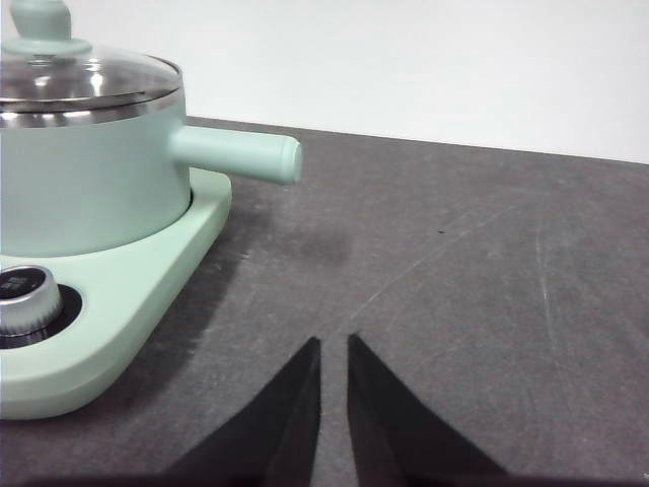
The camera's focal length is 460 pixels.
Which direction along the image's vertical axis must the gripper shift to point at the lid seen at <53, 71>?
Up.

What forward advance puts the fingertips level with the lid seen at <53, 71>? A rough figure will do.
174 millimeters.

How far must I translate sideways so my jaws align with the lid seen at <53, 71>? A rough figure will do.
Left: 159 millimeters.

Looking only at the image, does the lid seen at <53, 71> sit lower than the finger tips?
No.

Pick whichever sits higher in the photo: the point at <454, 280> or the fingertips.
The point at <454, 280>.

